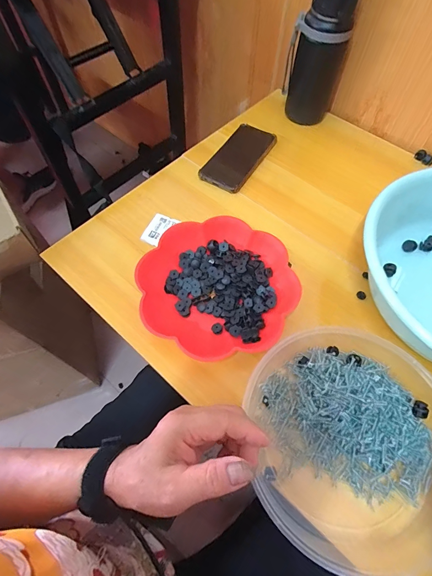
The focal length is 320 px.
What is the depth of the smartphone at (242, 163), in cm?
56.7
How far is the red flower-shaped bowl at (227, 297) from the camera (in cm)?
42.5
